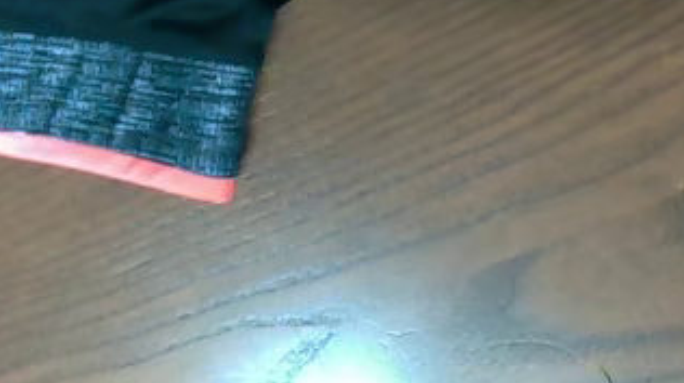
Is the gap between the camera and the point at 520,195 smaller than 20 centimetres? No
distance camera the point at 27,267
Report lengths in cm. 26 centimetres
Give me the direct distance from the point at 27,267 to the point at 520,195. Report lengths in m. 0.18 metres
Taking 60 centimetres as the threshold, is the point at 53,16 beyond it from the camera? No
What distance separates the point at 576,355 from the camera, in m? 0.25 metres
